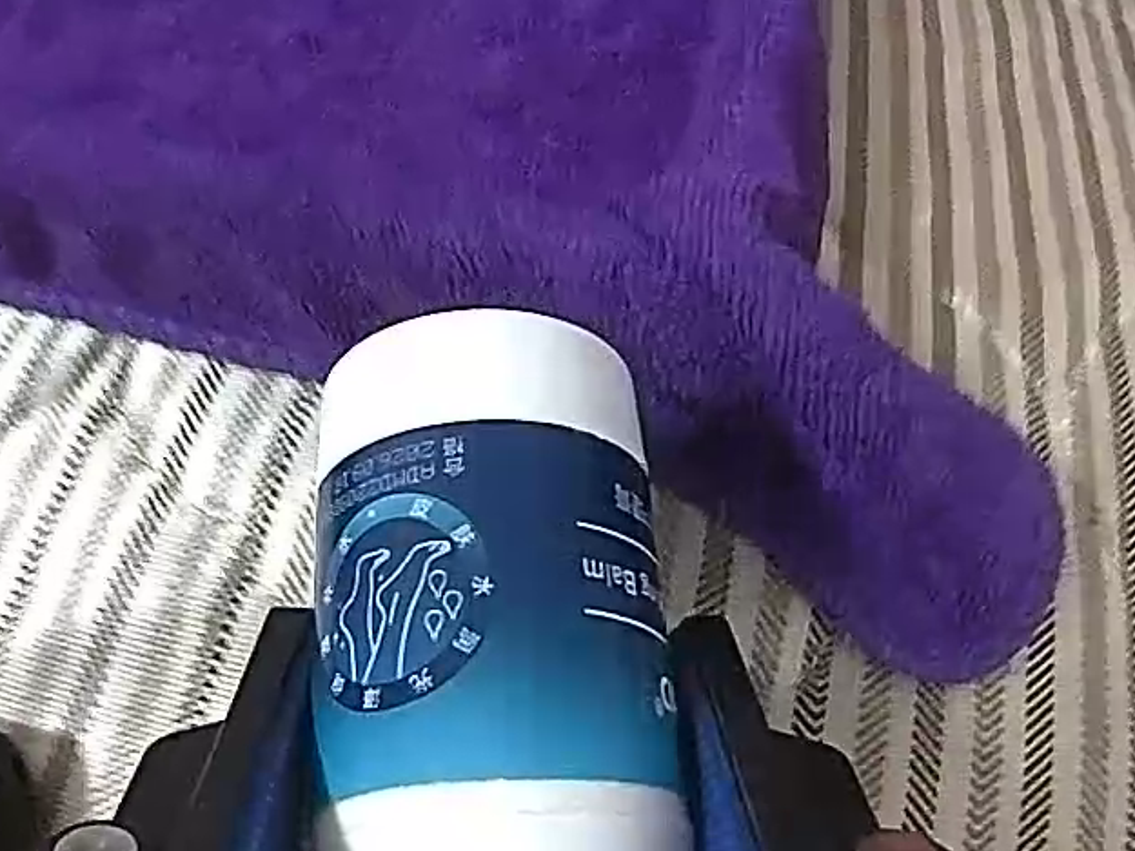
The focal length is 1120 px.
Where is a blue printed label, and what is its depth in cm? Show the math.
Position in the image: (489, 612)
Opposite edges: (316, 615), (659, 602)
Apparent size = sqrt((659 - 316)**2 + (615 - 602)**2) = 343 px
Physical size ~ 3.1 cm
Depth = focal length * physical size / apparent size = 1120 * 3.1 / 343 = 10.1 cm
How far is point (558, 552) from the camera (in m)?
0.096
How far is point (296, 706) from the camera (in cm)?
9.4
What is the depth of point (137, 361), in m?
0.172
